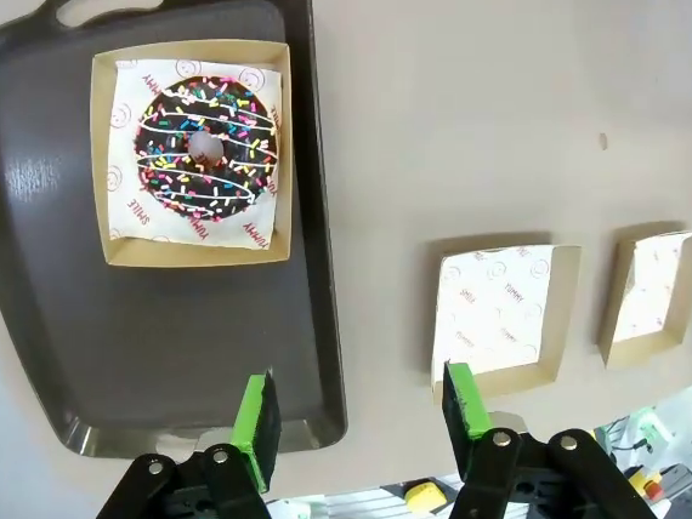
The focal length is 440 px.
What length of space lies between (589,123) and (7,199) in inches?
19.55

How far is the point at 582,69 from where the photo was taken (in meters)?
0.31

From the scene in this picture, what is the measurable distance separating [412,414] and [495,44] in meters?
0.34

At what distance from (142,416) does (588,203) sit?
1.501 feet

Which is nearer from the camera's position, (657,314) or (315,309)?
(315,309)

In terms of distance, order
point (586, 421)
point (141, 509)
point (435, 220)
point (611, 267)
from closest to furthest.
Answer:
1. point (141, 509)
2. point (435, 220)
3. point (611, 267)
4. point (586, 421)

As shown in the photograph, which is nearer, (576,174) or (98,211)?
(98,211)

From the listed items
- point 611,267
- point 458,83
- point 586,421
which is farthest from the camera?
point 586,421

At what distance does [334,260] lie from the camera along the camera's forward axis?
1.117 feet

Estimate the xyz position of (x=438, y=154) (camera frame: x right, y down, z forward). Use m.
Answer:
(0.070, -0.080, 0.322)

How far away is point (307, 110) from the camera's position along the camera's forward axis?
0.28 meters

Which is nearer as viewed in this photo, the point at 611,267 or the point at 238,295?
the point at 238,295

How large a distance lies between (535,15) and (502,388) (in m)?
0.33

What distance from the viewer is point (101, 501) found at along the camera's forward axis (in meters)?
0.41

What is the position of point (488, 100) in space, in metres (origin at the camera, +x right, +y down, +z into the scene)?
(0.110, -0.123, 0.311)

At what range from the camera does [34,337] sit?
322mm

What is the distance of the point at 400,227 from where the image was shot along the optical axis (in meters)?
0.34

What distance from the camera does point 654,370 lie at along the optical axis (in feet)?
1.48

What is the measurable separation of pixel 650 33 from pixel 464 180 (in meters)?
0.25

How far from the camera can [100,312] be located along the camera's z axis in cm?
32.8

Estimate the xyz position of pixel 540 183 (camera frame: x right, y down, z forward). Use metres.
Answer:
(0.164, -0.064, 0.341)

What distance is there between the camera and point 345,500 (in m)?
0.63

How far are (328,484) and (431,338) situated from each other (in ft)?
0.66
